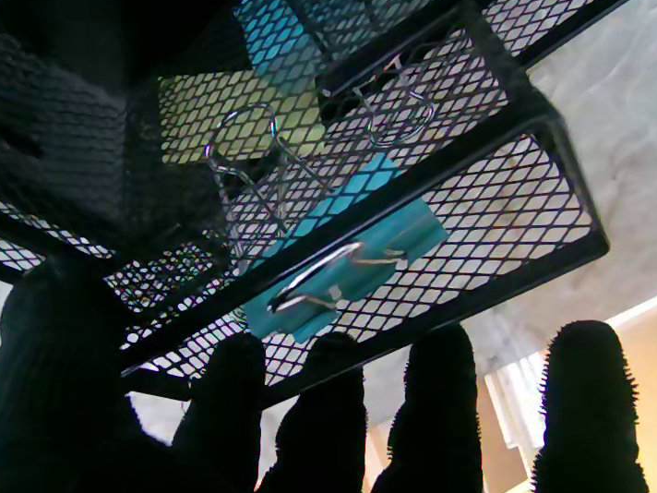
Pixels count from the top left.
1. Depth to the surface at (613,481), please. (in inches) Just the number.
3.7
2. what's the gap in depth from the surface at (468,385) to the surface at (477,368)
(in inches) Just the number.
12.3
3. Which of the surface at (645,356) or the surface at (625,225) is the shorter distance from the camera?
surface at (625,225)
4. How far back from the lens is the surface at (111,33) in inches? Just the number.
5.1
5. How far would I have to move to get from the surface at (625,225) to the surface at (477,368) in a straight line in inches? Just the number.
7.4
